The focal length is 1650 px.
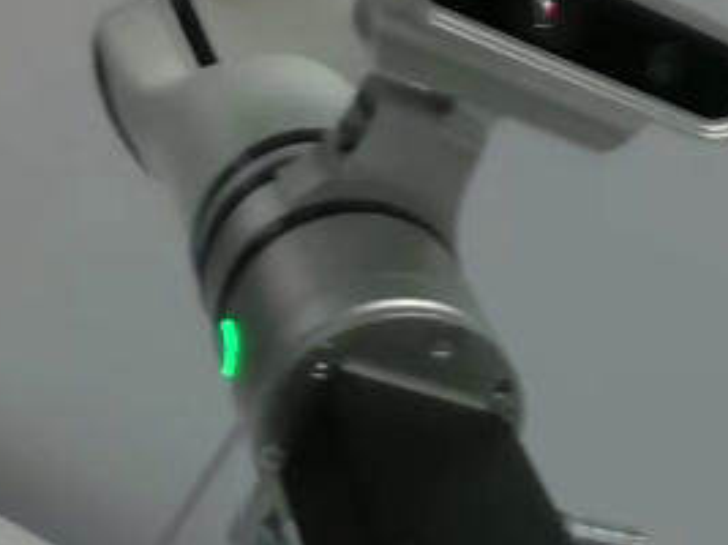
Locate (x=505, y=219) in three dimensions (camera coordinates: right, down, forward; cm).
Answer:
(6.3, -2.4, 73.1)

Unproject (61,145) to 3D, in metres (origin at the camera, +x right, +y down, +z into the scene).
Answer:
(-0.125, -0.052, 0.694)

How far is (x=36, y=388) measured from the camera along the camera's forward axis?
715mm

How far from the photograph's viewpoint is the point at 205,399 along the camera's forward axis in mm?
718

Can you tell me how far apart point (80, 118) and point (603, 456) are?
27.8 centimetres

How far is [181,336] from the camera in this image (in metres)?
0.711

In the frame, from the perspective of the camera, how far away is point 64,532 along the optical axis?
73.4 centimetres

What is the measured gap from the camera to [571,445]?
752 mm

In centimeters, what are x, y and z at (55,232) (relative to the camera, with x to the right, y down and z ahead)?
(-12.9, -1.6, 70.1)

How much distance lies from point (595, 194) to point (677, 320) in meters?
0.070

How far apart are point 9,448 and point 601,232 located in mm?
276

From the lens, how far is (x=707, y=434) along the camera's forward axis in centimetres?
75.5

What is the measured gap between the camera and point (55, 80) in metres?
0.688

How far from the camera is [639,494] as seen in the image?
2.487 ft

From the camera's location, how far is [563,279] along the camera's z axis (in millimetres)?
738
